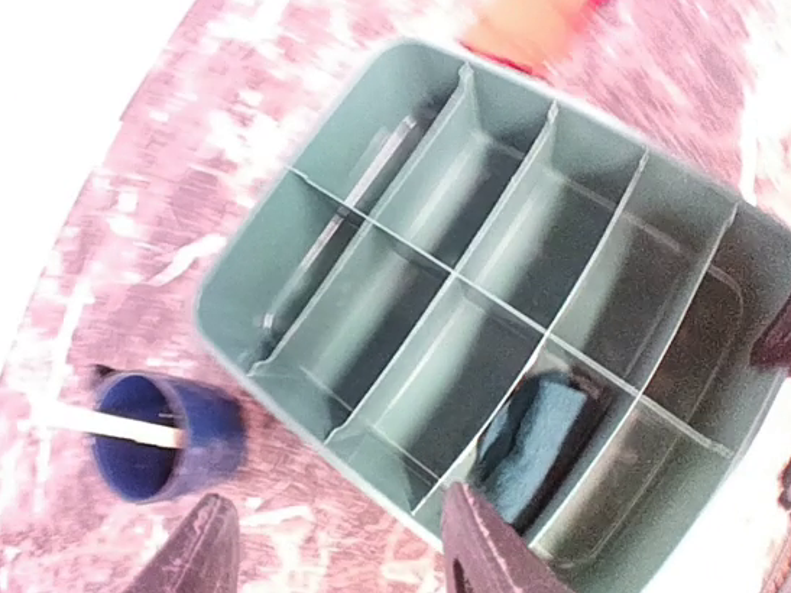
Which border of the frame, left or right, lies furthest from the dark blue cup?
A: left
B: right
B
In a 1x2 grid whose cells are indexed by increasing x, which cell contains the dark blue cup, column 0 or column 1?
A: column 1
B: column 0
B
